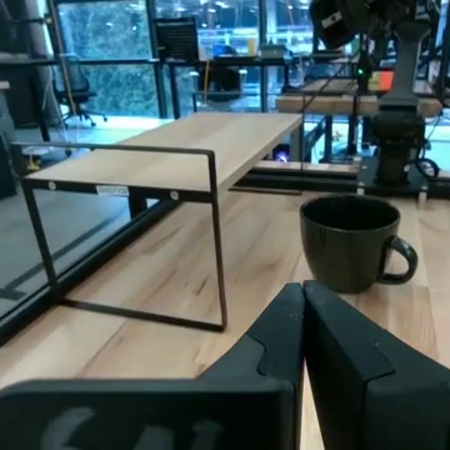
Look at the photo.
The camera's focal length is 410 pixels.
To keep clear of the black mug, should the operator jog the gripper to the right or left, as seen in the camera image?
left
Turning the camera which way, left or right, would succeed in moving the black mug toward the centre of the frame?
right
